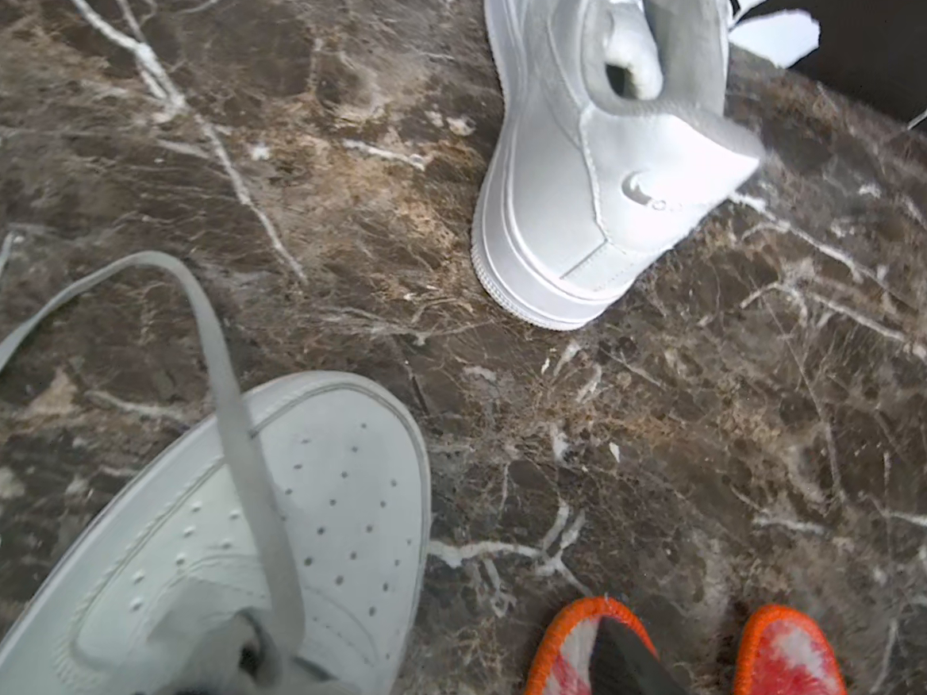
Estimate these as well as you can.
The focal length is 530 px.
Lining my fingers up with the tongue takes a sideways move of 8.4 centimeters right.
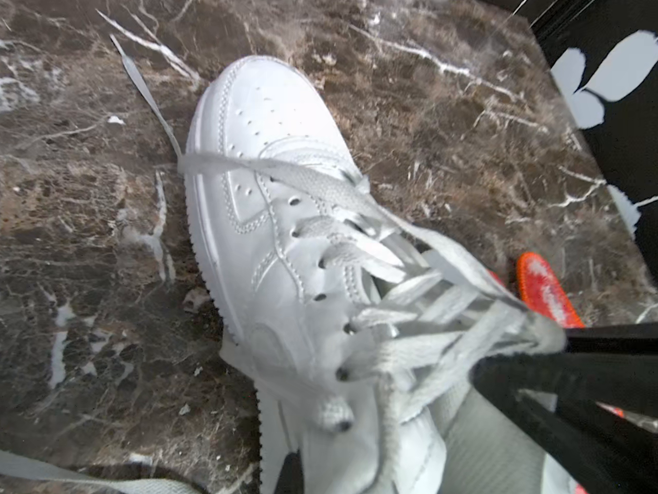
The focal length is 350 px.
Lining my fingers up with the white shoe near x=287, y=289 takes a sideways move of 0.7 centimeters left.
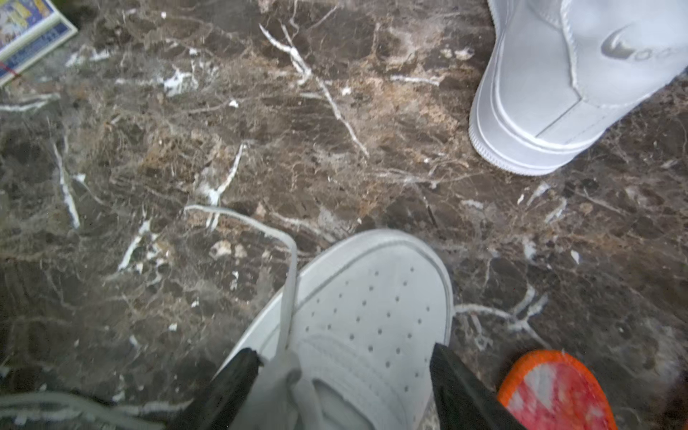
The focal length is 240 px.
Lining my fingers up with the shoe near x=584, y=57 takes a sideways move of 10.8 centimeters right.
